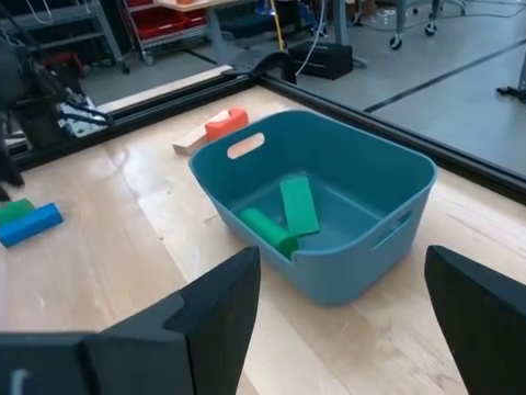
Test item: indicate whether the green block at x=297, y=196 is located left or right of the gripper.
left

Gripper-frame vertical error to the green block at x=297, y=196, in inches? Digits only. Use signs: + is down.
2.7

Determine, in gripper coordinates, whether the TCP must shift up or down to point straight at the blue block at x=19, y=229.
down

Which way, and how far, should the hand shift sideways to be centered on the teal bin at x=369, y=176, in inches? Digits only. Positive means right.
2.0

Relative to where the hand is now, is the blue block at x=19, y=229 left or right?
left

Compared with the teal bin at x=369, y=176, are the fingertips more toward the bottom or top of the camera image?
bottom

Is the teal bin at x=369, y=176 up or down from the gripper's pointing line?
down

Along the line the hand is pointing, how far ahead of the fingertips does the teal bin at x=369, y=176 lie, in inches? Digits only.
9.3

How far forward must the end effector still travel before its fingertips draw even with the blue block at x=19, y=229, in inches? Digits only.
9.8

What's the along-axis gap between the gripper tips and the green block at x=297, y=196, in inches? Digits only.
9.5

